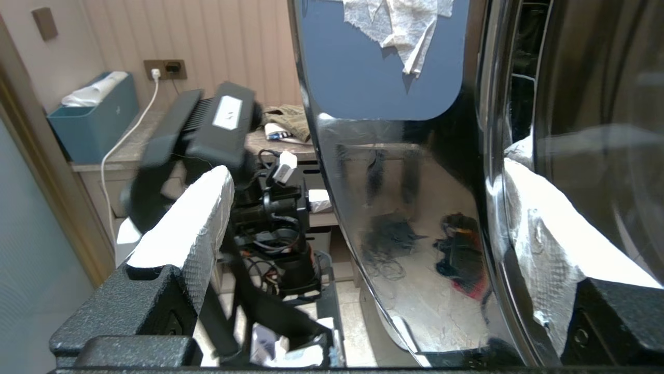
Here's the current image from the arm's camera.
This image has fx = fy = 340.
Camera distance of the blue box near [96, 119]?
I'd estimate 123.6 cm.
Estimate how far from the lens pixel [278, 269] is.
The camera is 68.6 cm from pixel [278, 269].
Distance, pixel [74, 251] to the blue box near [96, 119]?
Looks like 52.3 cm.
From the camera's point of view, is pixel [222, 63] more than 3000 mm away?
No.
